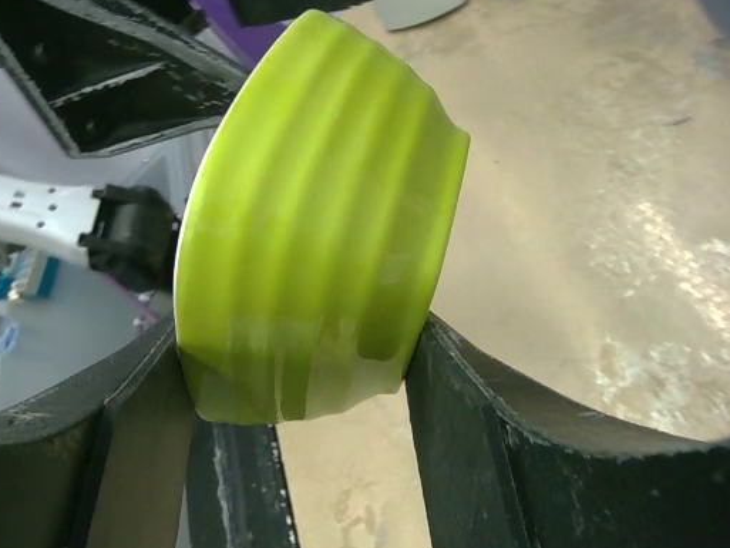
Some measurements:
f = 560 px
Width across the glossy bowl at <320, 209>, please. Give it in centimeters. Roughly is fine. 5 cm
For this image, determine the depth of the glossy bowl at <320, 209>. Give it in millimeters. 104 mm
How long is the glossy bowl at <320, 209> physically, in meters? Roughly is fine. 0.09 m
